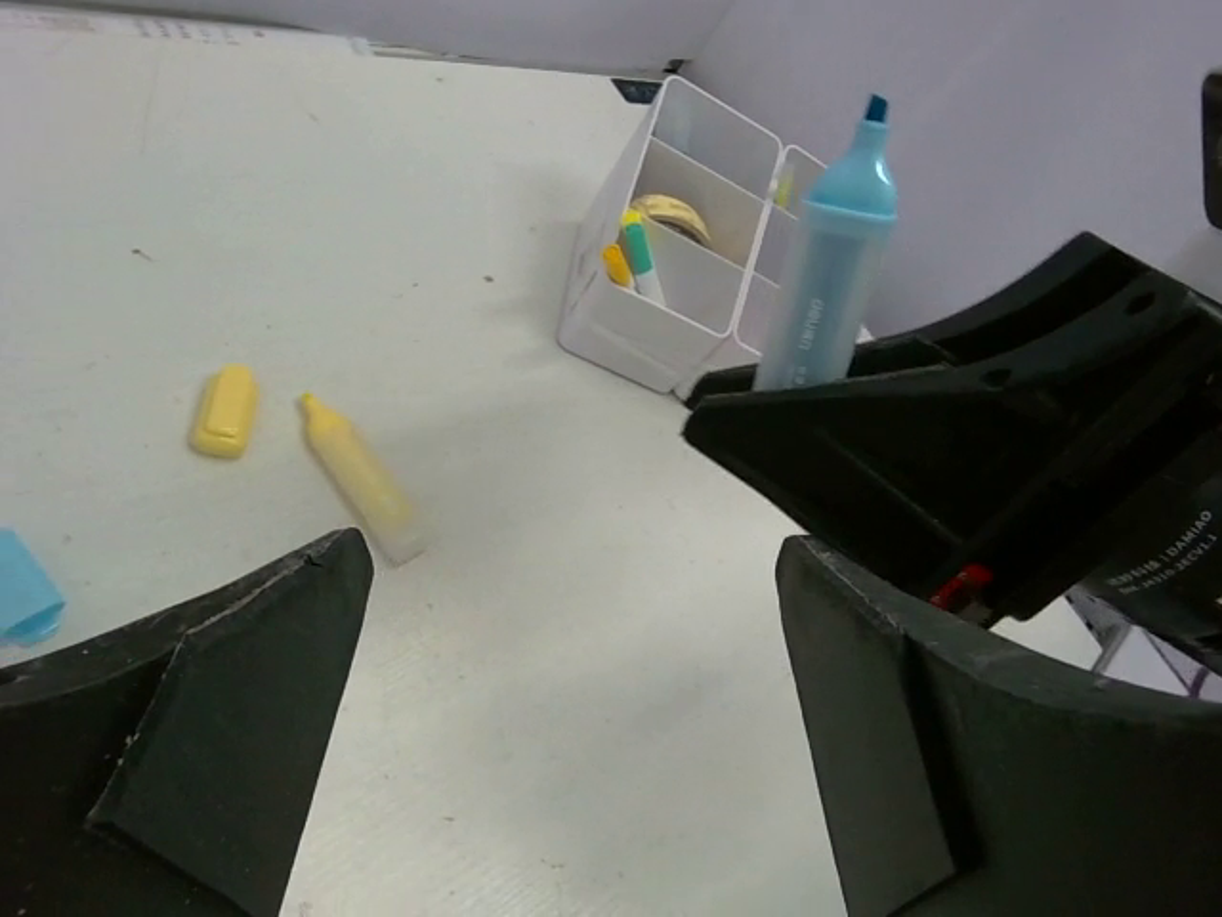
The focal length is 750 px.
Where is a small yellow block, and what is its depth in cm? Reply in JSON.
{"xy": [231, 396], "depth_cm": 36.0}
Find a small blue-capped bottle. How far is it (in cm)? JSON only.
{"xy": [829, 276], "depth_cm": 18.6}
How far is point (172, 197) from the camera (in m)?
0.42
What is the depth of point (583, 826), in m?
0.36
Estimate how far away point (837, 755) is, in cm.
11.3
